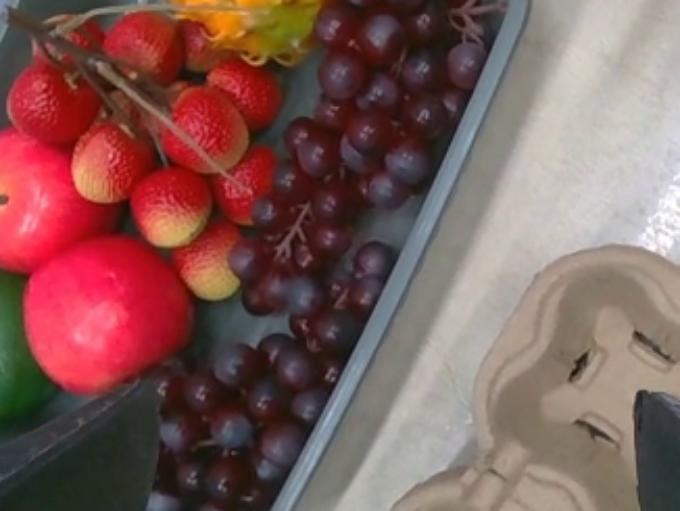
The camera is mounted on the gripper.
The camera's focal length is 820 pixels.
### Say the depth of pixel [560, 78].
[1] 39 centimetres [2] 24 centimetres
1

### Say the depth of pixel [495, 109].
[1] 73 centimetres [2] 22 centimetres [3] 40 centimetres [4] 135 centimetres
3

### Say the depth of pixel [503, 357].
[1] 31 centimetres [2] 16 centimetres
1

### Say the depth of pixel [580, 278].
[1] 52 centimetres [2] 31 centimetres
2

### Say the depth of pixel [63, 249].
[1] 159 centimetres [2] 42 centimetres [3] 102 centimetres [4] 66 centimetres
2

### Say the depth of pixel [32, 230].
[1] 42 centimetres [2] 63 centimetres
1

